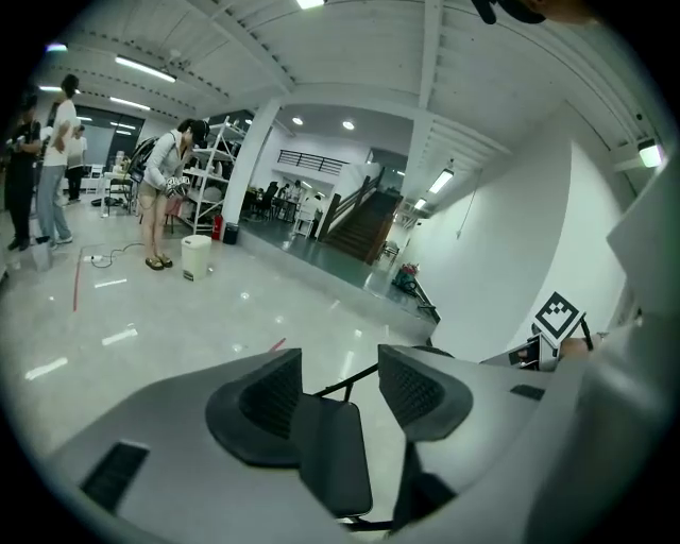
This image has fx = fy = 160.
which one is more distant the spot at (x=444, y=288) or the spot at (x=476, y=338)
Tell me briefly. I'd go with the spot at (x=444, y=288).
Which is closer: the small white bin located at (x=194, y=257), the spot at (x=346, y=306)? Tell me briefly. That's the small white bin located at (x=194, y=257).
Determine whether the spot at (x=380, y=321) is positioned at a distance of less than 500 cm from the camera. yes
Can you tell if the spot at (x=298, y=326) is more than 300 cm away from the camera? no
Which is the far one, the spot at (x=346, y=368) or the spot at (x=423, y=307)? Tell me briefly. The spot at (x=423, y=307).
